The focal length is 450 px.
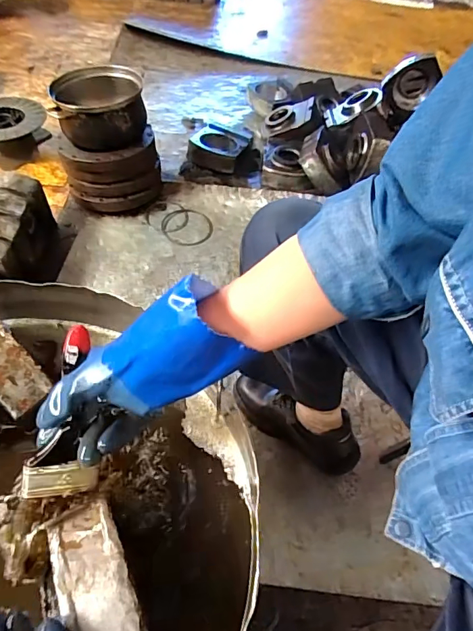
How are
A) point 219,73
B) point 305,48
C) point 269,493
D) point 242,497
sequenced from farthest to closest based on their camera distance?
1. point 305,48
2. point 219,73
3. point 269,493
4. point 242,497

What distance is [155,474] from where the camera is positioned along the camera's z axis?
54.0 cm

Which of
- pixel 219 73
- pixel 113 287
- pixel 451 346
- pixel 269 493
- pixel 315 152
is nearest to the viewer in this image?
pixel 451 346

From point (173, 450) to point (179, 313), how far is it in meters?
0.254

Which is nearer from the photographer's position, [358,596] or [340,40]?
[358,596]

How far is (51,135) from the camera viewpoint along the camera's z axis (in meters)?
1.488

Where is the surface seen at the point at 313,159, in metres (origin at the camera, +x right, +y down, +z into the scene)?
(0.230, -0.465, 1.335)

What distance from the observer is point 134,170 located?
1.177m

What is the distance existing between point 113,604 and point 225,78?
1.892 metres

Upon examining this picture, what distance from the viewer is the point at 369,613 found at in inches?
29.12

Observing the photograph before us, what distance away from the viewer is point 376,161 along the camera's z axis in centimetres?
134.6

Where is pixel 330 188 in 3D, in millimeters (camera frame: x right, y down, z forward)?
(289, -390, 1376)

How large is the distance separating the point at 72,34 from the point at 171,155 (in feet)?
3.172

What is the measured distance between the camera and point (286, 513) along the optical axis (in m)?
0.812

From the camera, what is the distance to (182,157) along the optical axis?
1.481 m

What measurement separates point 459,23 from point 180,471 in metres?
2.556

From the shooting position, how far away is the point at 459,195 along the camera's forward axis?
279mm

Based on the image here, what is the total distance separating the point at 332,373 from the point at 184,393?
318 millimetres

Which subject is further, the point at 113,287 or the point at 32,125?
the point at 32,125

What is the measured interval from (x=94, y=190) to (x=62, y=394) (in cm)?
89.4

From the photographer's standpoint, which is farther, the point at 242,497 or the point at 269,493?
the point at 269,493

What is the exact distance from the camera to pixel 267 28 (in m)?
2.195

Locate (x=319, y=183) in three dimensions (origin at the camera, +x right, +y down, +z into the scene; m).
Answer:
(0.257, -0.407, 1.382)
